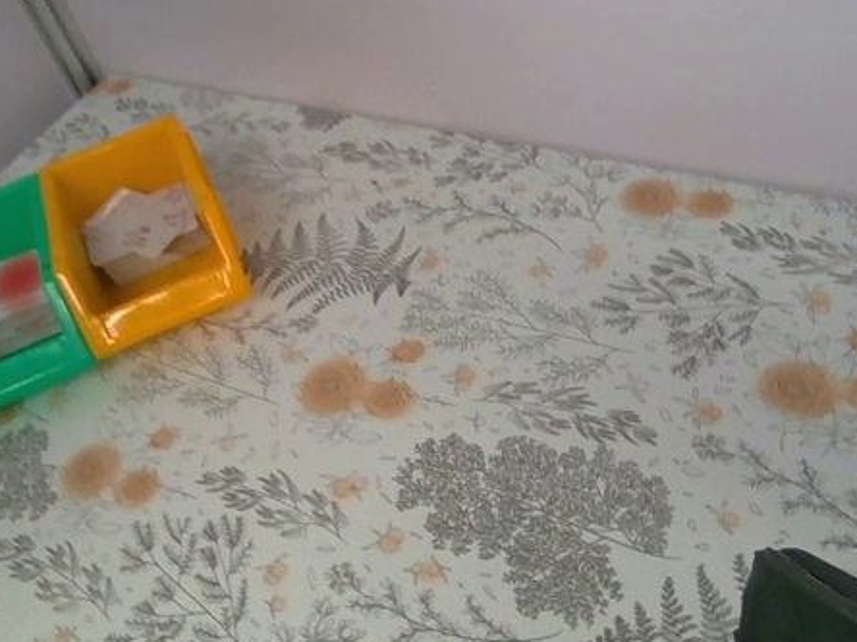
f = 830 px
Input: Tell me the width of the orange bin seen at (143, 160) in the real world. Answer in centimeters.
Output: Probably around 12.6 cm.
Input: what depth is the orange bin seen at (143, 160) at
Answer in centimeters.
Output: That's 68.0 cm.
